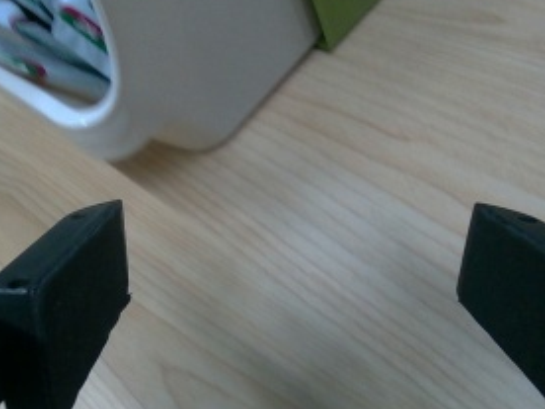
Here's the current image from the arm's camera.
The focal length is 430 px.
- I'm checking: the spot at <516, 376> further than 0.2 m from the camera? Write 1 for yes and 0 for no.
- 0
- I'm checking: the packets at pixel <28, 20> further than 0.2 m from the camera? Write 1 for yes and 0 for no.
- 0
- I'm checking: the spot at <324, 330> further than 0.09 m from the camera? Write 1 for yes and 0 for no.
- 1
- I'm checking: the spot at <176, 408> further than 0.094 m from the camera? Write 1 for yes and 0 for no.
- 1
